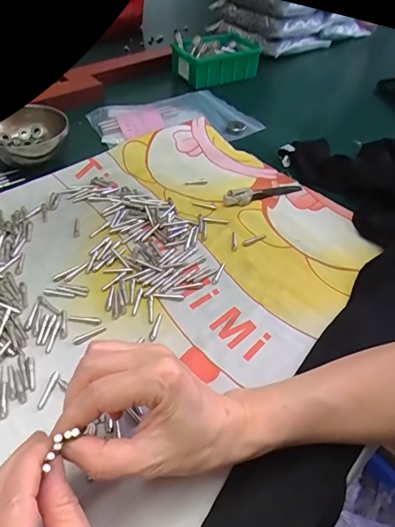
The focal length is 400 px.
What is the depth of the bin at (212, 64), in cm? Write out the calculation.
Endpoints: (172, 67), (261, 53)
Physical span ≈ 16.3 cm
Span in pixels = √((261 - 172)² + (67 - 53)²) = 90 px
Distance from the camera = focal length · physical span / span in pixels = 400 · 16.3 / 90 = 72.4 cm
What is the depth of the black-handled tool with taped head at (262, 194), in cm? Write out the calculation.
Endpoints: (223, 200), (302, 189)
Physical span ≈ 9.8 cm
Span in pixels = √((302 - 223)² + (200 - 189)²) = 80 px
Distance from the camera = focal length · physical span / span in pixels = 400 · 9.8 / 80 = 49.0 cm
